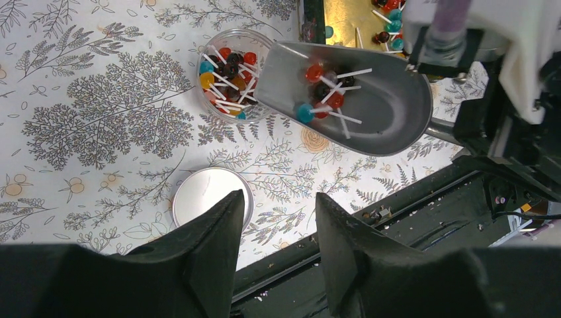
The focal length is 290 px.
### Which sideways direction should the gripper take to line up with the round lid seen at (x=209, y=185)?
left

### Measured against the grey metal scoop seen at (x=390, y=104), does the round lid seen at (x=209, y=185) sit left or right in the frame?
left

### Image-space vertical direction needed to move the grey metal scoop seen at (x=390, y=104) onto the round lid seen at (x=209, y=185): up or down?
down

